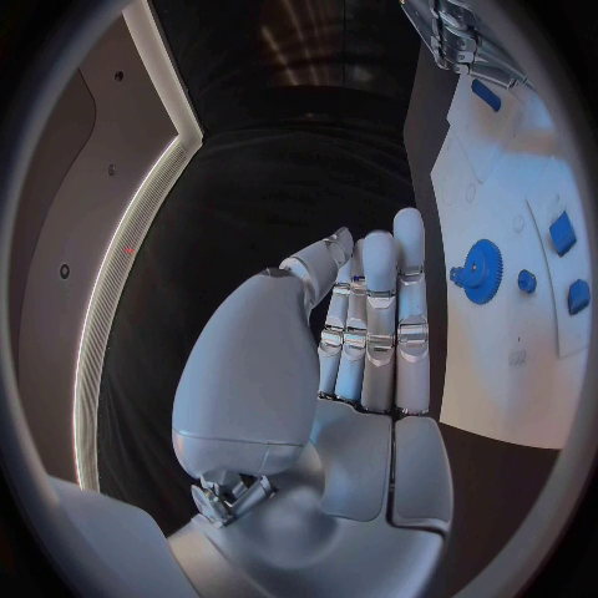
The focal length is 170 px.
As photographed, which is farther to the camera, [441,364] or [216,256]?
[216,256]

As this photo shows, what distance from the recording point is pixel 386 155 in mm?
804

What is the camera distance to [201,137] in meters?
1.098

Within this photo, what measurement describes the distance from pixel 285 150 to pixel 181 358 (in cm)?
108.6

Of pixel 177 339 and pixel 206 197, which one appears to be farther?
pixel 206 197

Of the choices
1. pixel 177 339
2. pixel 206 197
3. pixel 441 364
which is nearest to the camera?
pixel 441 364

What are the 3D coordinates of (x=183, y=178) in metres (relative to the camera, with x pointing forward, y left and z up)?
(1.004, 0.916, 0.750)

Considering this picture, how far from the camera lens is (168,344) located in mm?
677

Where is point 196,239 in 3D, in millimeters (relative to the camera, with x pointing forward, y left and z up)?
(802, 576, 260)

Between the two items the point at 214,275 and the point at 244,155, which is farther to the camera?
the point at 244,155

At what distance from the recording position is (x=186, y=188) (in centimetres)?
95.5

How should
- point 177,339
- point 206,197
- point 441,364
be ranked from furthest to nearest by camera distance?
point 206,197
point 177,339
point 441,364

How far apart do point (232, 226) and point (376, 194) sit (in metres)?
0.734

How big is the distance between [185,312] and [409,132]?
112.7 centimetres

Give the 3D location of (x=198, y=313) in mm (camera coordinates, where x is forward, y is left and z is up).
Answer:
(692, 471, -52)

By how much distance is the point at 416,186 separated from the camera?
378mm

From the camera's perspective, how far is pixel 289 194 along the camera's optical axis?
78.5cm

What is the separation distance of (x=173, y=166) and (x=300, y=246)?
127.8 cm

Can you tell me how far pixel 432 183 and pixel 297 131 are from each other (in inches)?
39.81

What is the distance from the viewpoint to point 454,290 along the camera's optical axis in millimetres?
197

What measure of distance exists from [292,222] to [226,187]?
19.64 inches

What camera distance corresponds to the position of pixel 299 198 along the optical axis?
771mm

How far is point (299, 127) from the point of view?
3.091ft
